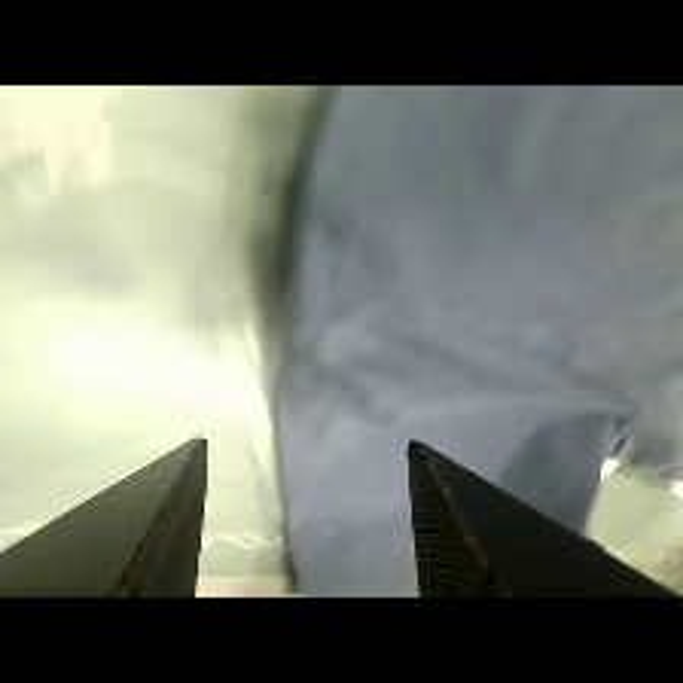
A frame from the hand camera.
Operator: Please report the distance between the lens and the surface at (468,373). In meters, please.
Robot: 0.267 m
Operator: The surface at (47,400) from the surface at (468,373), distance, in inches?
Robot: 5.8 in
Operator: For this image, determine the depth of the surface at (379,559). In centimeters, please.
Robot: 33.1 cm
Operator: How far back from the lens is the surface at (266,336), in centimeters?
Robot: 21.2 cm
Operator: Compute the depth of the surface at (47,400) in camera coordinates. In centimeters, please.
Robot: 19.1 cm
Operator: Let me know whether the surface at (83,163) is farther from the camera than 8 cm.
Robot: Yes
